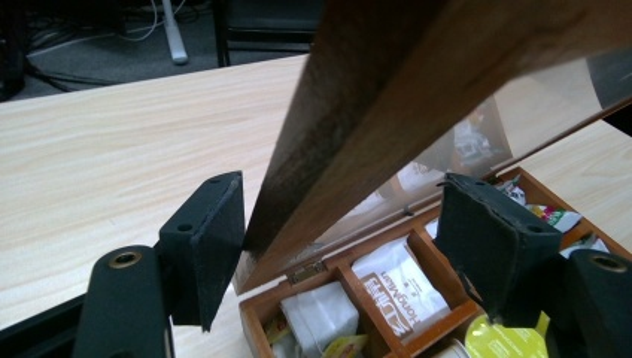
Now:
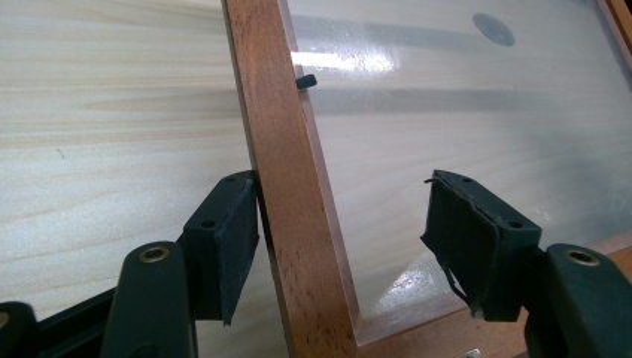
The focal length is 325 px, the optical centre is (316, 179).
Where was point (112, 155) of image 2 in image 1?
[137, 217]
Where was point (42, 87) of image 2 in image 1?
[95, 192]
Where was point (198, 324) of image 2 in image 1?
hidden
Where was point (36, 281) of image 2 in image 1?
hidden
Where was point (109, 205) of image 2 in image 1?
[140, 241]
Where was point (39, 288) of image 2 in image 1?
hidden
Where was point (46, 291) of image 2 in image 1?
hidden
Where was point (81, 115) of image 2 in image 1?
[117, 201]
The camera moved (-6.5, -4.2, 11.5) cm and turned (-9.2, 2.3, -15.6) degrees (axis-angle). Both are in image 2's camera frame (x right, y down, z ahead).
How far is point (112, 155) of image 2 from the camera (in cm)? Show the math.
Same point in image 1: (137, 217)
Lens distortion: small
Corrected for the turn = (137, 217) rotated by (9.2, -2.3, 15.6) degrees = (122, 113)
Shift in y = 113 - 155 = -42 px
Pixels from centre = 113 - 179 = -66 px
Depth = (focal length * move down - pixels from centre * move ahead) / shift = (325 * (-4.2) - (-66) * 11.5) / (-42) = (-1365 - (-759)) / (-42) = -606 / (-42) = 14.4 cm
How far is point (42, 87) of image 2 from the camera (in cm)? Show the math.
Same point in image 1: (95, 192)
Lens distortion: small
Corrected for the turn = (95, 192) rotated by (9.2, -2.3, 15.6) degrees = (83, 75)
Shift in x = 83 - 42 = 41 px
Pixels from centre = 83 - 316 = -233 px
Depth = (focal length * move right - pixels from centre * move ahead) / shift = (325 * (-6.5) - (-233) * 11.5) / 41 = (-2112.5 - (-2679.5)) / 41 = 567 / 41 = 13.8 cm
